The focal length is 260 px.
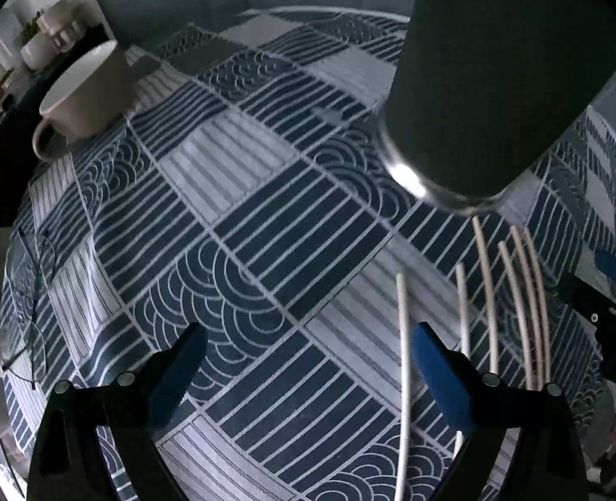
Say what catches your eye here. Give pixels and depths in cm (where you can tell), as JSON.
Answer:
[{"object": "patterned tablecloth", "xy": [266, 239], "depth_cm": 14.7}, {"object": "chopsticks", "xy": [489, 299], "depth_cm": 13.6}, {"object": "white mug", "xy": [92, 91]}, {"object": "dark tumbler", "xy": [491, 82], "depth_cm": 7.0}]

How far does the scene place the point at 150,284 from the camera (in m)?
0.14

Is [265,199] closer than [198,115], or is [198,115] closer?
[265,199]

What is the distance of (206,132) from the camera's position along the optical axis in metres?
0.17

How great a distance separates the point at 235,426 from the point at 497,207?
8.92 inches

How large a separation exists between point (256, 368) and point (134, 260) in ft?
0.34

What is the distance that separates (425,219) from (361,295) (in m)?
0.06

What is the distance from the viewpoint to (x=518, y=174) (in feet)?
0.39

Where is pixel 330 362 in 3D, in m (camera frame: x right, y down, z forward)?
(0.012, 0.058, 0.127)

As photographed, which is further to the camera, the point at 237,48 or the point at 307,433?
the point at 237,48

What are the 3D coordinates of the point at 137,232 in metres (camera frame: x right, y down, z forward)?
(-0.114, -0.012, 0.147)

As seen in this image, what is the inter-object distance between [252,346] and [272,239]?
0.197 ft

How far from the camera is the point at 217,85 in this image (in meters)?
0.19

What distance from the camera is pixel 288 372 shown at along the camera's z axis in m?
0.12

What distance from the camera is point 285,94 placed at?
184 millimetres

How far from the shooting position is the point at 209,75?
0.20 meters

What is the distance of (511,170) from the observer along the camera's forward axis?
4.39 inches

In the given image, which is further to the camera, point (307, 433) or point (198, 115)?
point (198, 115)
